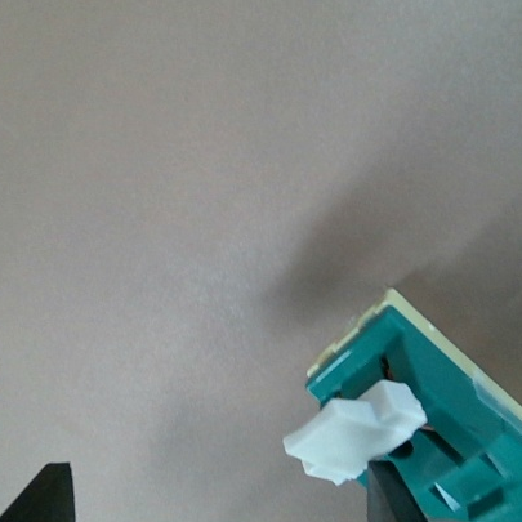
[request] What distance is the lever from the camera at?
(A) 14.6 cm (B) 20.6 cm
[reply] (A)
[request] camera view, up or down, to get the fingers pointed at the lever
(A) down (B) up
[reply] (B)
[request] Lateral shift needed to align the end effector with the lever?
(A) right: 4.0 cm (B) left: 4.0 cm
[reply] (A)
